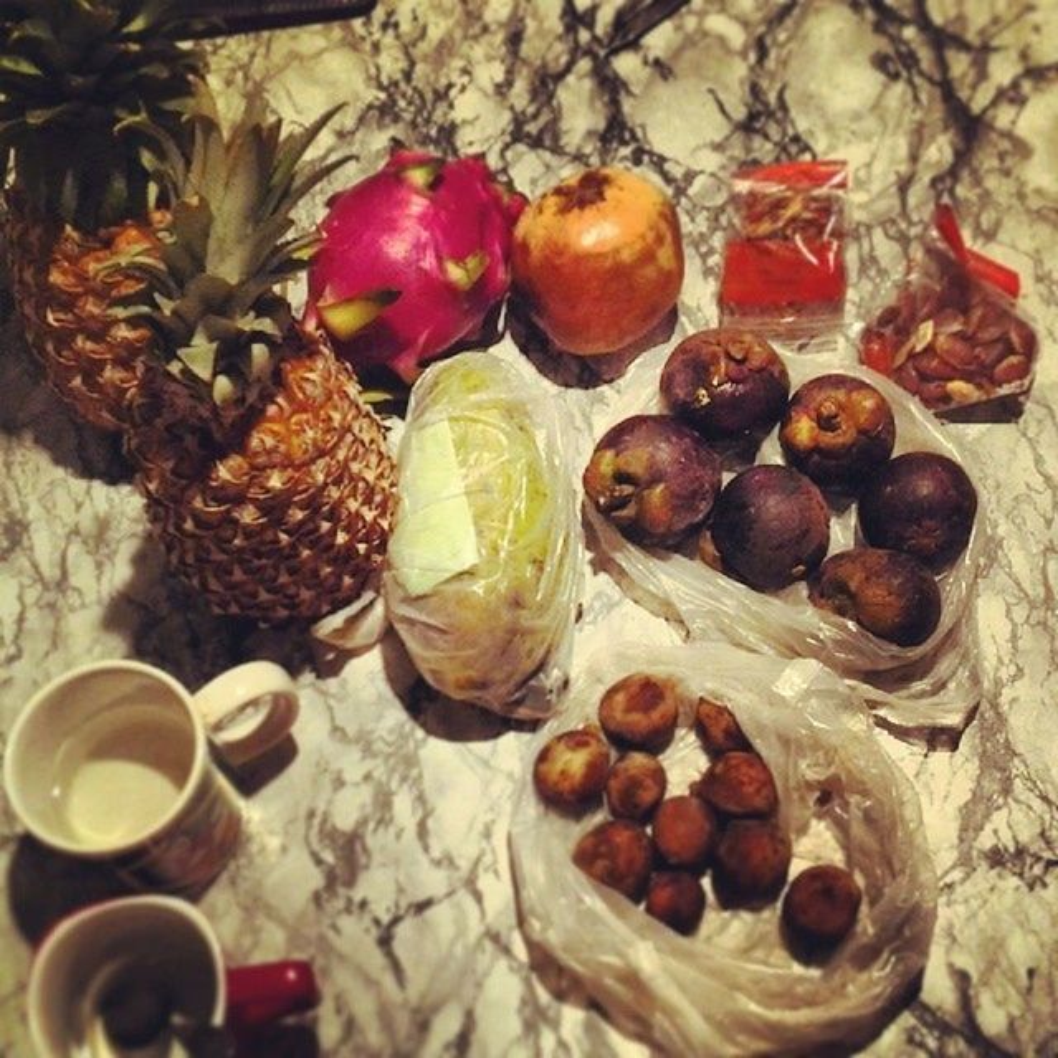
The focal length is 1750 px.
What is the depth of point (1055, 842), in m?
0.86
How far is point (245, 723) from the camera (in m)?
0.82
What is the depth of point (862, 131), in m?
0.99
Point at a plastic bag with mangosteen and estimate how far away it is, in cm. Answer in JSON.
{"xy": [791, 610], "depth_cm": 86.9}
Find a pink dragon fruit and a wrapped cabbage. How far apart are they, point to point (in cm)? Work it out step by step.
Pink dragon fruit: pixel (412, 260), depth ~ 88.2 cm
Wrapped cabbage: pixel (483, 538), depth ~ 83.7 cm
Difference across the image ~ 14.5 cm
Depth difference = 88.2 - 83.7 = 4.5 cm
Distance = sqrt(difference across the image**2 + depth difference**2) = sqrt(14.5**2 + 4.5**2) = 15.2 cm
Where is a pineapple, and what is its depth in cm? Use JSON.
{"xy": [255, 394], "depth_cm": 75.9}
